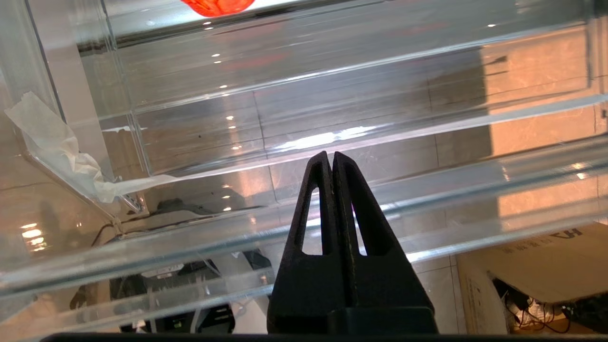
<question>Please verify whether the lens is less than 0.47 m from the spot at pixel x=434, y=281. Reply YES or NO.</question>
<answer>NO</answer>
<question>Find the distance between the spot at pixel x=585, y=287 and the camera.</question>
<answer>about 30.3 in</answer>
